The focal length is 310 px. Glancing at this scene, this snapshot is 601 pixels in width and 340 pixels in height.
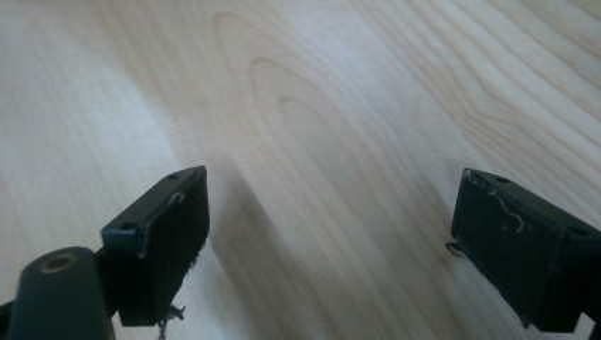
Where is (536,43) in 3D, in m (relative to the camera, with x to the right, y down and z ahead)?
(0.092, -0.049, 0.119)

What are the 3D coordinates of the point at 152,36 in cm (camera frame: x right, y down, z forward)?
(-6.4, -5.8, 13.2)

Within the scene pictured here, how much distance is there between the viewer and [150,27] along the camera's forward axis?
0.438 ft

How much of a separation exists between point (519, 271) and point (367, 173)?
0.053 meters

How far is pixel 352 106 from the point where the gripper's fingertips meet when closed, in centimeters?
3.3

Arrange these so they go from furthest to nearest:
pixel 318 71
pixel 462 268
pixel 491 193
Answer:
pixel 318 71
pixel 462 268
pixel 491 193

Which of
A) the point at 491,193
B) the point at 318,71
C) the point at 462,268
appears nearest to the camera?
the point at 491,193

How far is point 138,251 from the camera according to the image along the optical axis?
0.061 metres

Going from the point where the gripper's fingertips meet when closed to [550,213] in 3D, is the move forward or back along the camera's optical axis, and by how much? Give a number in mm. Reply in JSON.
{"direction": "back", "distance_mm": 48}

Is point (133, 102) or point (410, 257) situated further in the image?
point (133, 102)

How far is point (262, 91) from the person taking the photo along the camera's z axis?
0.121m

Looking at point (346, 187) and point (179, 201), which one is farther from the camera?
point (346, 187)

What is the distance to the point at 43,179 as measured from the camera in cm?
11.9

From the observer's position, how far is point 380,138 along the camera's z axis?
0.372 ft

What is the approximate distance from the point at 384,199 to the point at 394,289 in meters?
0.030

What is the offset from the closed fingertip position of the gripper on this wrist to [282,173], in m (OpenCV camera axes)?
(-0.015, -0.005, 0.000)

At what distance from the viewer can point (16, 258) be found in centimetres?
11.1

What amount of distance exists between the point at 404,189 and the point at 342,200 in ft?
0.073

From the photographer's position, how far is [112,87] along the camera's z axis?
0.417ft

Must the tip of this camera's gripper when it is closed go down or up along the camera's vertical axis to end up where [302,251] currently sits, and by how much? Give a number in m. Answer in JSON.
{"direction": "down", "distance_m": 0.021}

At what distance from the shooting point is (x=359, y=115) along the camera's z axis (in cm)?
11.6

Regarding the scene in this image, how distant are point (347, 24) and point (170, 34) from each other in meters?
0.075

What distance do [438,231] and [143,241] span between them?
0.292ft

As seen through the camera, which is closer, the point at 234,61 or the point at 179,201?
the point at 179,201

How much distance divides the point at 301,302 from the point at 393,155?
0.197ft

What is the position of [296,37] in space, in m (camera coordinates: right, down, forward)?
(-0.001, -0.055, 0.127)

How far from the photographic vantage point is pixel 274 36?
12.8 cm
